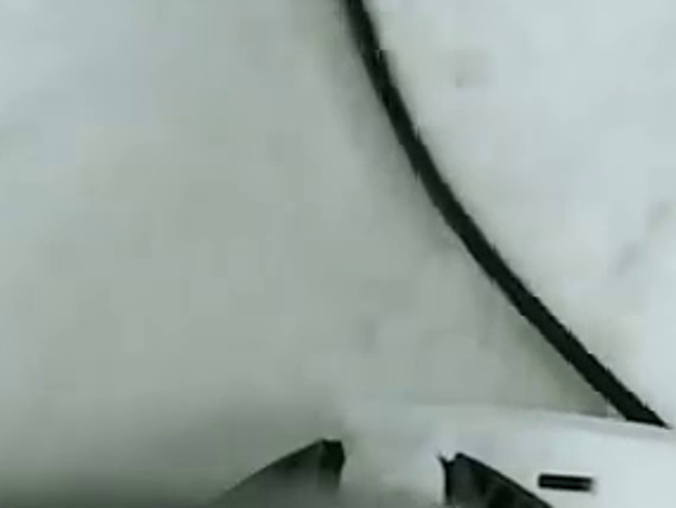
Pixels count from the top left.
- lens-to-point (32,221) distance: 18.1 centimetres
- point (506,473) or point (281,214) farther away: Point (281,214)
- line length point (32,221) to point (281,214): 4.1 centimetres
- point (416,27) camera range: 19.0 centimetres
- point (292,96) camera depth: 18.7 centimetres
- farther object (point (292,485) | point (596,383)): Point (596,383)
